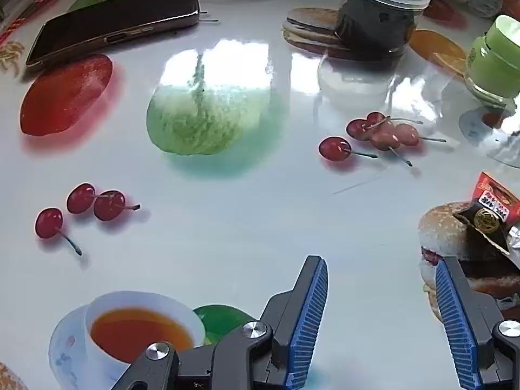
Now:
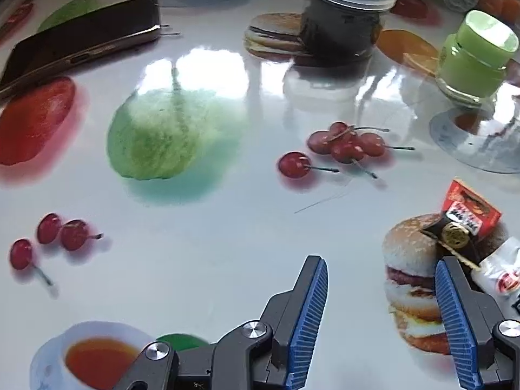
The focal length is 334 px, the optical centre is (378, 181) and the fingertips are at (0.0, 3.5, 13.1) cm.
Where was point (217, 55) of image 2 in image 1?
[257, 43]
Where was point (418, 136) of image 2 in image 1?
[446, 130]
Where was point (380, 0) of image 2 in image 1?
[416, 0]
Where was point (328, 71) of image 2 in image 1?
[363, 64]
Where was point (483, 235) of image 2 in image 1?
[510, 222]
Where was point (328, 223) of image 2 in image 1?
[364, 206]
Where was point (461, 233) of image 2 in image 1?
[492, 219]
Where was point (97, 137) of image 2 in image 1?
[136, 112]
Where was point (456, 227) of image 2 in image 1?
[488, 213]
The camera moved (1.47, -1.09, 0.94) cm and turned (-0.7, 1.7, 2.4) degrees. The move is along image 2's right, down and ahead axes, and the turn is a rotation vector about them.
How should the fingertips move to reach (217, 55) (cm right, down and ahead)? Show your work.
In image 1: (257, 43)
Lens distortion: too large to triangulate
Estimated depth ≈ 21.0 cm
Right of the camera ≈ -11.7 cm
Down from the camera ≈ -9.2 cm
Offset = (right, down, depth) - fingertips = (-11.7, -9.2, 21.0) - (0.0, 3.5, 13.1) = (-11.7, -12.7, 7.9) cm
Between the fingers? no
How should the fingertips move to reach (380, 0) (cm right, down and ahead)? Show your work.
In image 1: (416, 0)
Lens distortion: too large to triangulate
Estimated depth ≈ 21.3 cm
Right of the camera ≈ 0.2 cm
Down from the camera ≈ -13.0 cm
Offset = (right, down, depth) - fingertips = (0.2, -13.0, 21.3) - (0.0, 3.5, 13.1) = (0.2, -16.5, 8.2) cm
Between the fingers? no
